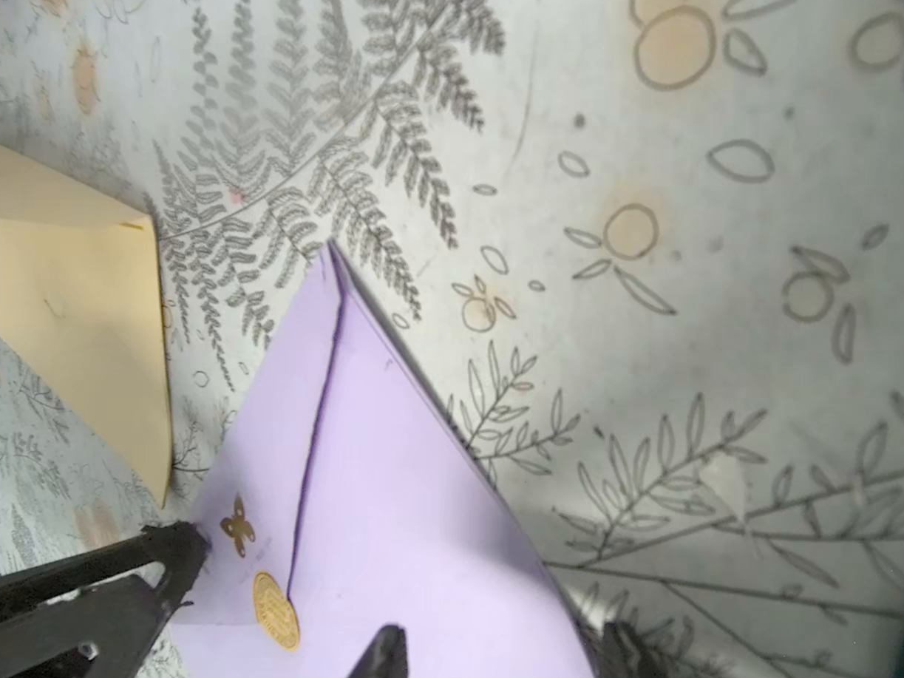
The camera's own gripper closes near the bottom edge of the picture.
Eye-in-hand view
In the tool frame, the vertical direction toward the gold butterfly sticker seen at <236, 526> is down.
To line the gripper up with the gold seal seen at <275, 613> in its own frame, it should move 8.0 cm to the left and 6.0 cm down.
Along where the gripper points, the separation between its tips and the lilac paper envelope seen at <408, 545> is 3.0 cm.
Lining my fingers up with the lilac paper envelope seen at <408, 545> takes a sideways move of 2.4 cm to the left.
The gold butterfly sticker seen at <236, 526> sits 12.5 cm from the gripper's fingertips.
